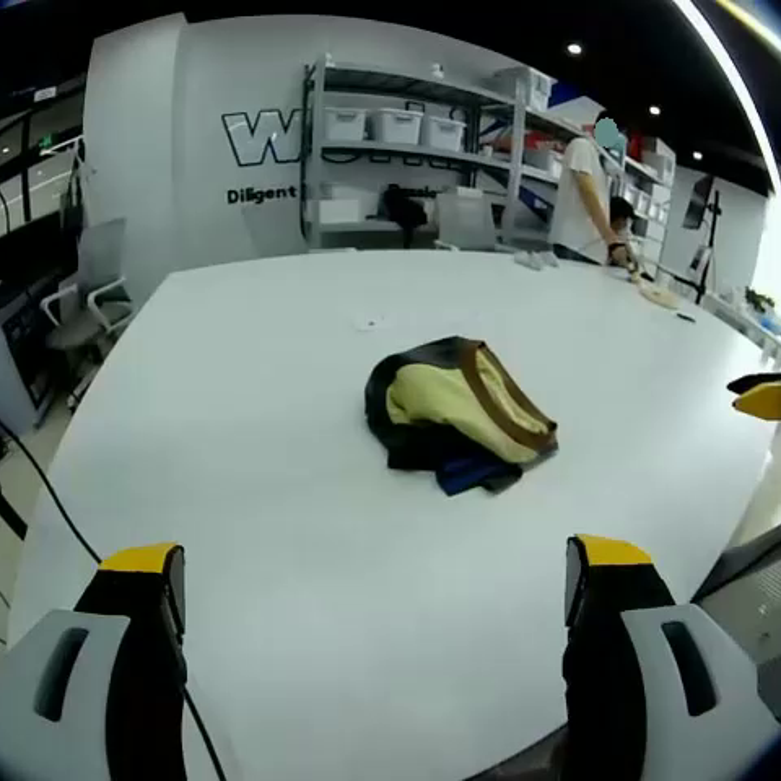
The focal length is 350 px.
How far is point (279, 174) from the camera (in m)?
2.170
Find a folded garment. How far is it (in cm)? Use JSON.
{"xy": [459, 415], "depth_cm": 30.1}
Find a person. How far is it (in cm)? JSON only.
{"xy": [589, 187], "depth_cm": 116.5}
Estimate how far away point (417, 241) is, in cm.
217.8
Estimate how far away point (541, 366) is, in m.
0.497
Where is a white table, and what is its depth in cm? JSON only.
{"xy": [300, 488], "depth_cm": 29.4}
